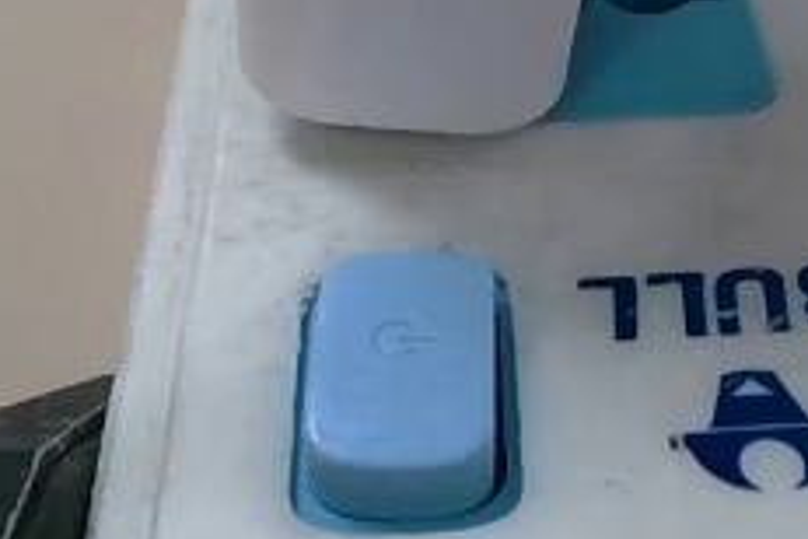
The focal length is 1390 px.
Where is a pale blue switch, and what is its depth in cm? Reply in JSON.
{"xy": [400, 341], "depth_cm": 8.0}
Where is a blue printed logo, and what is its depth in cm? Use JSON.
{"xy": [757, 411], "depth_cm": 8.0}
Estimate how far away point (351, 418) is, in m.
0.076
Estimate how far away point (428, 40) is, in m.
0.093
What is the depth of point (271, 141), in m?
0.099
